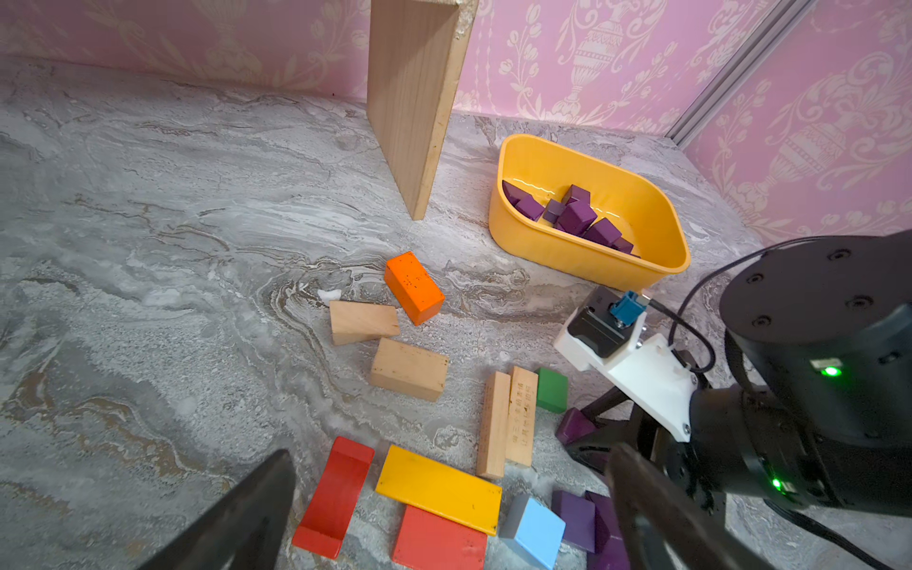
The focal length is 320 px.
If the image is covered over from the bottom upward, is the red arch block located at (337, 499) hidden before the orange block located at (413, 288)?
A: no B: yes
B

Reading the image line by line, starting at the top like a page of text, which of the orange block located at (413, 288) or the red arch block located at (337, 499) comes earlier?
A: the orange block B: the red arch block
A

